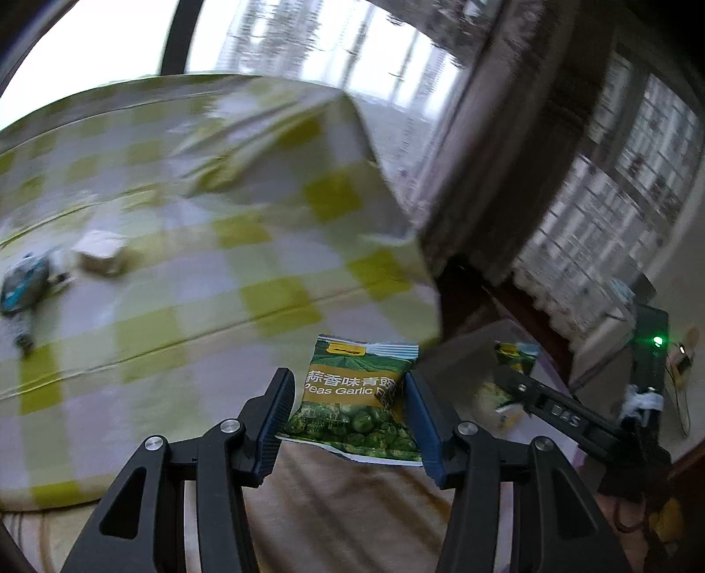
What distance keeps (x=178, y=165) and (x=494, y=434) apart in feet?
1.973

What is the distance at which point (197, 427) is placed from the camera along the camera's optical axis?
0.444ft

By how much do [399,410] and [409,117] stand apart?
1009 mm

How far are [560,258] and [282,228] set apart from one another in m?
1.695

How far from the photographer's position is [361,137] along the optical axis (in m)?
0.291

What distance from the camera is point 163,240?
225 mm

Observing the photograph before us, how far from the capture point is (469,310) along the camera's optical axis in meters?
1.490

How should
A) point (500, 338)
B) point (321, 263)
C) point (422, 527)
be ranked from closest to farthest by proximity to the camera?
point (422, 527)
point (321, 263)
point (500, 338)

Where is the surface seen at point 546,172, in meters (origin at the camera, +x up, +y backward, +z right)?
(0.683, -1.007, 1.031)

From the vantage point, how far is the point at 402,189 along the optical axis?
3.756 ft

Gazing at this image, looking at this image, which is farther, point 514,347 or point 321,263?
point 321,263

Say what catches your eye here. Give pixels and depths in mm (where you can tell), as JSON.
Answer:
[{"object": "blue packet", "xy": [24, 287]}, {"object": "beige snack", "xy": [102, 254]}, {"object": "checked table", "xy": [198, 273], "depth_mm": 215}, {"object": "green light", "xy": [658, 341]}, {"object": "green garlic pea packet", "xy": [355, 397], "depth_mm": 102}]

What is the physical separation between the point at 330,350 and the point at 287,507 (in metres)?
0.087

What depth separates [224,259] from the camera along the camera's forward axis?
23.5cm

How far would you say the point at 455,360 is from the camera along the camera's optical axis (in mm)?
351

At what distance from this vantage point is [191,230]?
24.7cm

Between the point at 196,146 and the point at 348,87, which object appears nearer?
the point at 196,146

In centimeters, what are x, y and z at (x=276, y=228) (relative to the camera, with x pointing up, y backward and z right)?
(8.2, -28.2, -7.8)
